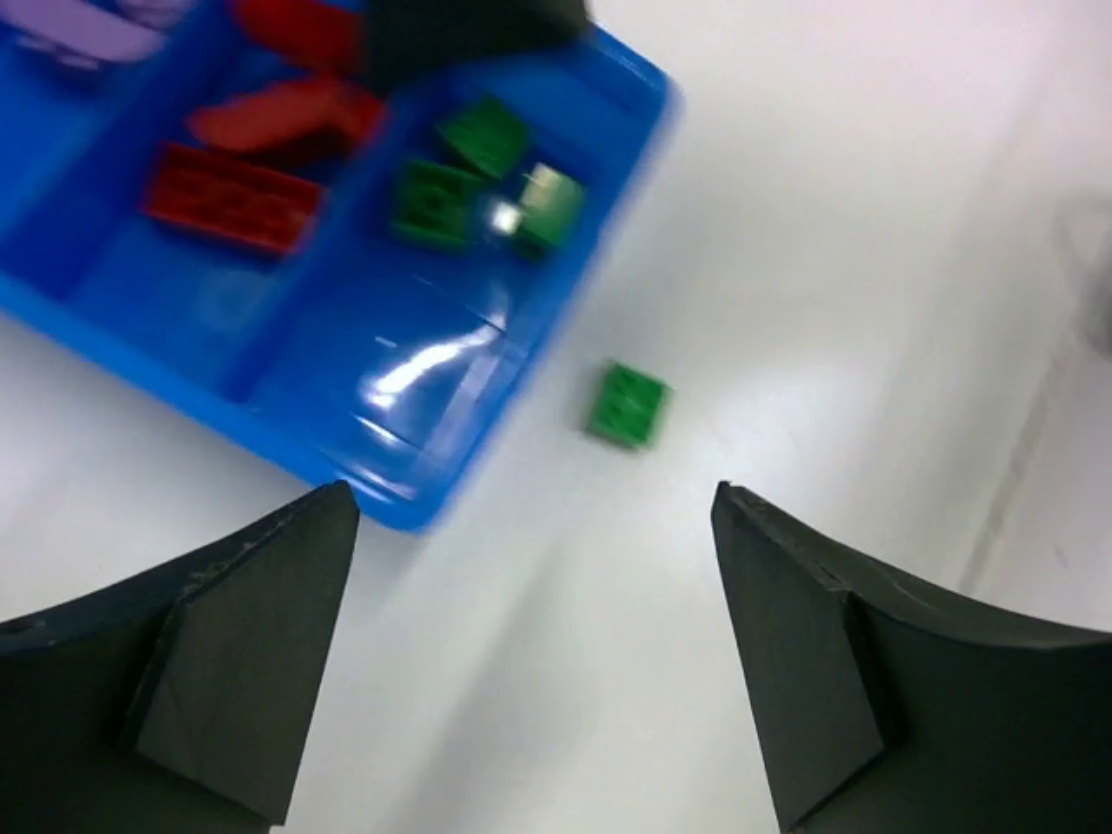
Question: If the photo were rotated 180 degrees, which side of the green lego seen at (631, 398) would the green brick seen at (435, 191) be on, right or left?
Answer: Right

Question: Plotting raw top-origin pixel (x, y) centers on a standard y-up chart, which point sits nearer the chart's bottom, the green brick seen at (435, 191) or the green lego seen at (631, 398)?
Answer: The green brick

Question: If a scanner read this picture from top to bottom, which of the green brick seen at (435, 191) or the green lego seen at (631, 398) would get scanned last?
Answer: The green lego

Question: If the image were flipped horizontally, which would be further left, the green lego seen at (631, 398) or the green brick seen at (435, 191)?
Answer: The green lego

